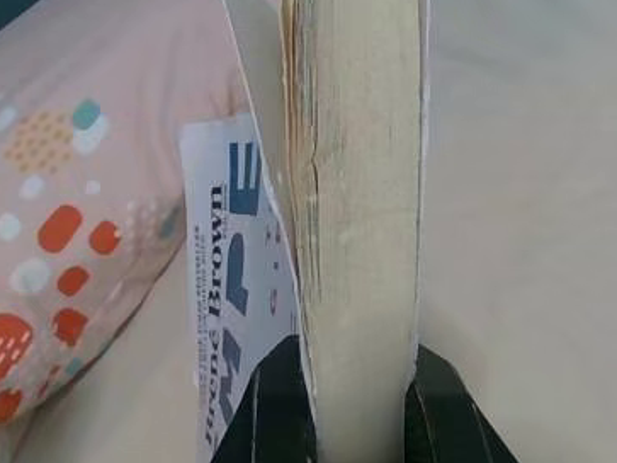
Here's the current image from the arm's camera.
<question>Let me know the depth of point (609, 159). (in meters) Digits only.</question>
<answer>0.457</answer>
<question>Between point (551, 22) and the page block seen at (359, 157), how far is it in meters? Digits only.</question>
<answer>0.533</answer>
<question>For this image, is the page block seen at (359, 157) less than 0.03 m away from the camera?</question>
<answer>No.</answer>
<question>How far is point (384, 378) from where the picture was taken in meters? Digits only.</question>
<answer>0.080</answer>
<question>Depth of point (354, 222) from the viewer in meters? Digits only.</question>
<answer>0.083</answer>
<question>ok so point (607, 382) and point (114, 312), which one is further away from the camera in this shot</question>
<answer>point (114, 312)</answer>
